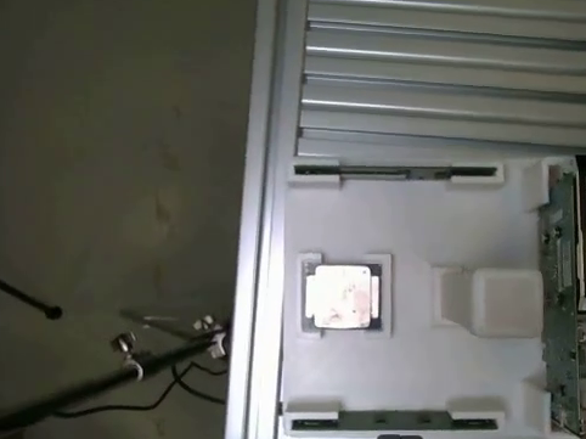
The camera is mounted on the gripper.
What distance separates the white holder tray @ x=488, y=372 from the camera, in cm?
About 33.5 centimeters
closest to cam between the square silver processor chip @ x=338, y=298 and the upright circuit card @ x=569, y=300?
The upright circuit card
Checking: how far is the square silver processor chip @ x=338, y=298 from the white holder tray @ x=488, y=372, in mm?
About 118 millimeters
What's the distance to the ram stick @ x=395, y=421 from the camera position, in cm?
About 31.8 centimeters
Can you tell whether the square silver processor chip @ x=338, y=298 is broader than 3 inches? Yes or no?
No
